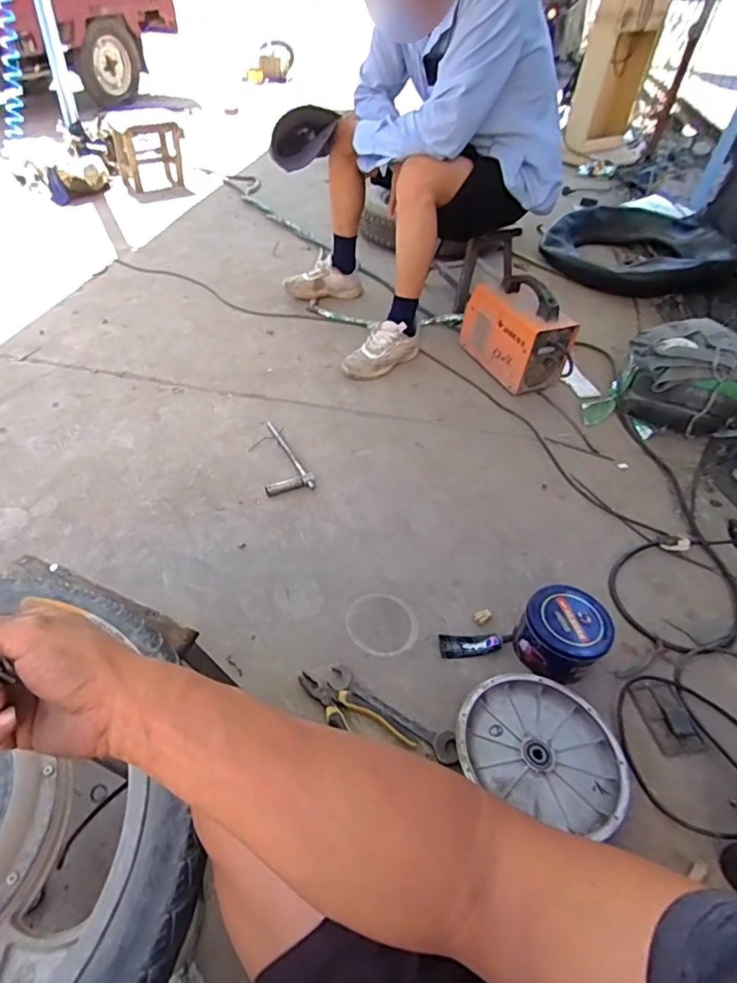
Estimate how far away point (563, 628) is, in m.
0.777
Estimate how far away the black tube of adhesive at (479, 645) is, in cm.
86.5
